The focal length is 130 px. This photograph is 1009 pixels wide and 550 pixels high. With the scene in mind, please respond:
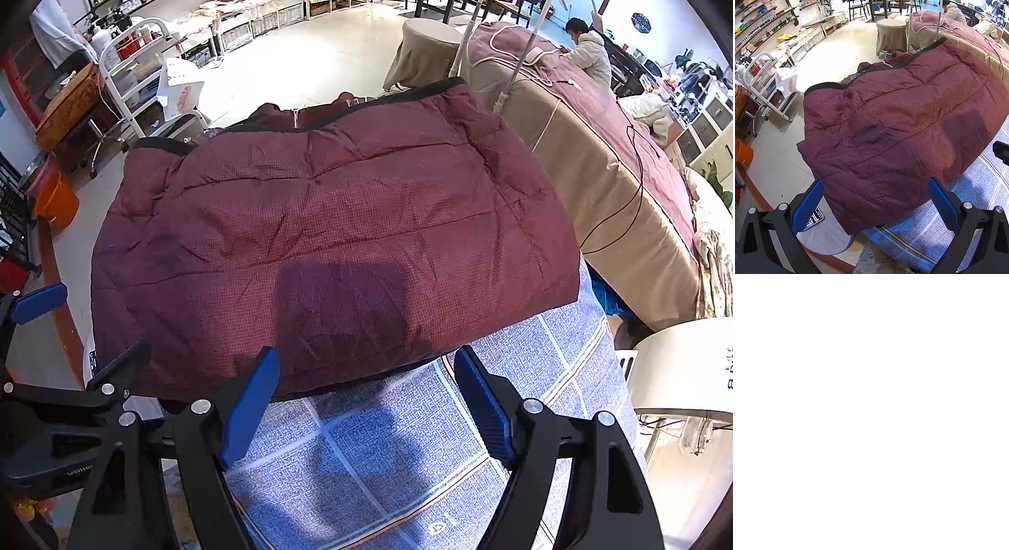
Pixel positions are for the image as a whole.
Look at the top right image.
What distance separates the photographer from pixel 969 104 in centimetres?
18.7

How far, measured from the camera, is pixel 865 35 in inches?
69.31

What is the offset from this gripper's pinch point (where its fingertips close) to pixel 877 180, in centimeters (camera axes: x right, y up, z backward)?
(0.4, -2.7, -5.1)

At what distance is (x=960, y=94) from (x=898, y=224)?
0.309 m

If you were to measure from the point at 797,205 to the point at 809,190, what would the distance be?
0.019 m

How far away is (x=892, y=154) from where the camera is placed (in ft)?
0.610

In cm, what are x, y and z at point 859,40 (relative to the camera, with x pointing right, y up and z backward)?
(-22.7, 162.7, -170.4)

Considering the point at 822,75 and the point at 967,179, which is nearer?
the point at 967,179

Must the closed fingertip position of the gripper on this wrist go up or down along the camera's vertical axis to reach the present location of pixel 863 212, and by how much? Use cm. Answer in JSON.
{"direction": "down", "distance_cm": 7.9}

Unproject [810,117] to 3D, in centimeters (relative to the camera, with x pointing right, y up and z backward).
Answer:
(-12.6, 4.0, -24.2)

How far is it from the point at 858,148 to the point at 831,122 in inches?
2.96

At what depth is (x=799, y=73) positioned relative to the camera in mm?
1617

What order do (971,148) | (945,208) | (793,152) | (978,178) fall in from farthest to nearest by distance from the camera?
(793,152)
(978,178)
(971,148)
(945,208)

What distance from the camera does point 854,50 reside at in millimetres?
1574

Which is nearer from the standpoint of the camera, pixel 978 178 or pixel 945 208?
pixel 945 208

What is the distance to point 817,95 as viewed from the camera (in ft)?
0.808

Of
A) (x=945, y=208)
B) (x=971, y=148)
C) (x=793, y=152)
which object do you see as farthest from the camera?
(x=793, y=152)

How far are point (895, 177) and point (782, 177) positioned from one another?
53.24 inches

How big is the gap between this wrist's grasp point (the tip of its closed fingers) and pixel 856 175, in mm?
68

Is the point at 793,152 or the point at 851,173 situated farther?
the point at 793,152

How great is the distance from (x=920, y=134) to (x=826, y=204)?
17.31 inches

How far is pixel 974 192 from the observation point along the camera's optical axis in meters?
0.236

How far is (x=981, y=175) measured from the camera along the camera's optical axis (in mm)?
246

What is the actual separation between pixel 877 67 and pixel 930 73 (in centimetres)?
12.5

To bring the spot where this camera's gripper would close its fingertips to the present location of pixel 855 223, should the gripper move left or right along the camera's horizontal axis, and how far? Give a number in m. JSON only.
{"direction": "left", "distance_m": 0.031}

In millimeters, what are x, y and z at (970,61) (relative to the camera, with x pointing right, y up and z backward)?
(268, 209, -227)

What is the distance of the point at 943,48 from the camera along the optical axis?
26.7cm
